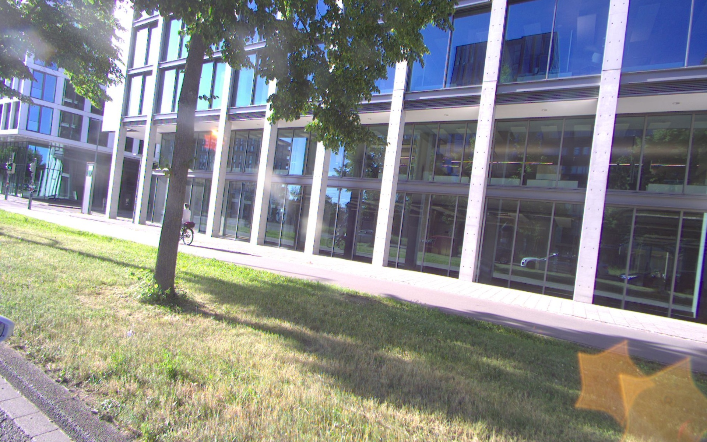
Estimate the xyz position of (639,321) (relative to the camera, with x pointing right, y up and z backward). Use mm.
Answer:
(7497, -2306, -9589)

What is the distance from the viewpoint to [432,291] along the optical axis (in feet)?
34.4

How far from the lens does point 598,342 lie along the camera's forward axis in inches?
270

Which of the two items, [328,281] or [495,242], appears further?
[495,242]

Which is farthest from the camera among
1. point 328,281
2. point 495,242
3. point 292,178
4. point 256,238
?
point 292,178

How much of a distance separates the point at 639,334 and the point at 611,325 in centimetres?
65

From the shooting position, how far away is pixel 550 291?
609 inches

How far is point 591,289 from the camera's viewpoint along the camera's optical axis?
38.0 feet

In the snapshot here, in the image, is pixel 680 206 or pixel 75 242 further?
pixel 680 206

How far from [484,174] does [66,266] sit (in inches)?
492

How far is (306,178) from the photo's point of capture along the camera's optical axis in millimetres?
20325

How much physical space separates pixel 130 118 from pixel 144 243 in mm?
16692

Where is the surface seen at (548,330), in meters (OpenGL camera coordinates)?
(3.92, -1.95, -7.36)

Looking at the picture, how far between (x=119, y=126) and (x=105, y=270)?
25.4 m

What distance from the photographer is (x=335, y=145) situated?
6.70 meters

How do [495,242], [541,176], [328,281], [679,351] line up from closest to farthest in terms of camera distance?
[679,351] < [328,281] < [495,242] < [541,176]

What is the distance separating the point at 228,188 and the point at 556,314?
22915 mm

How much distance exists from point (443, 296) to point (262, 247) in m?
11.2

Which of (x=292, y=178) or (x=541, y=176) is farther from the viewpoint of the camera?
(x=541, y=176)

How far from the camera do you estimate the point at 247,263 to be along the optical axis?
12321 mm

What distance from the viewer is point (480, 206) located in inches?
530

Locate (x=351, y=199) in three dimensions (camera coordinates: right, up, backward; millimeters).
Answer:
(-214, 1694, -20561)

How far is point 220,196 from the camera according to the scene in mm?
21442
